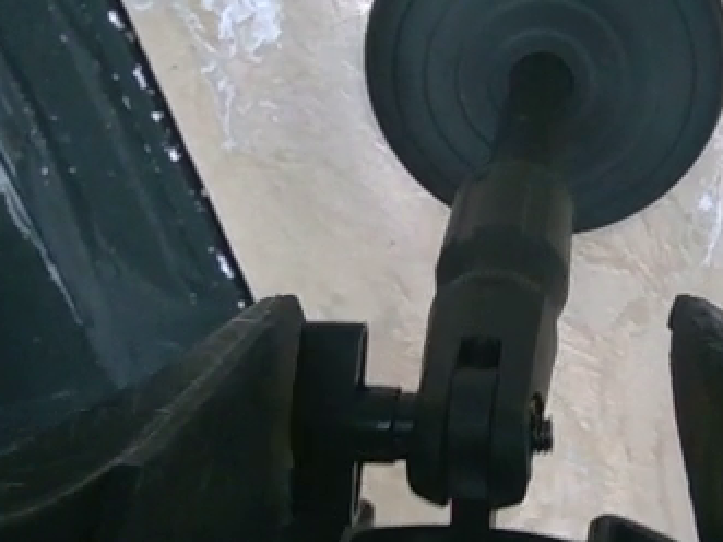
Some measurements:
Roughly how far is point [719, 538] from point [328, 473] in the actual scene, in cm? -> 5.6
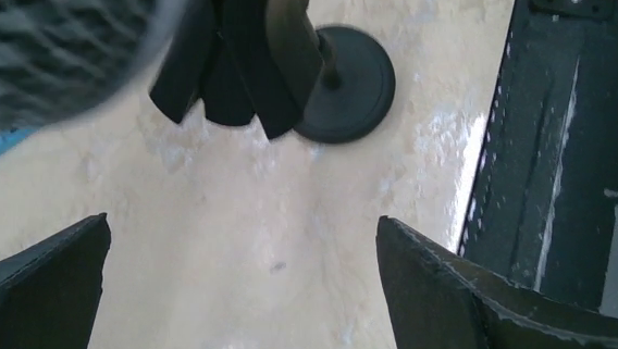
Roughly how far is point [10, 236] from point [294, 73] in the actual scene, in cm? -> 40.8
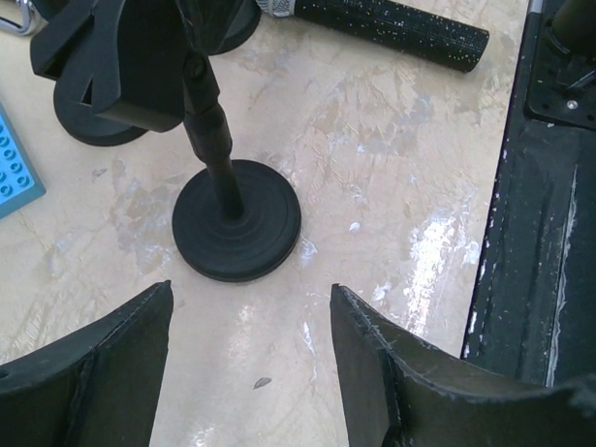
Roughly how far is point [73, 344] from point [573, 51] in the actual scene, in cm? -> 48.5
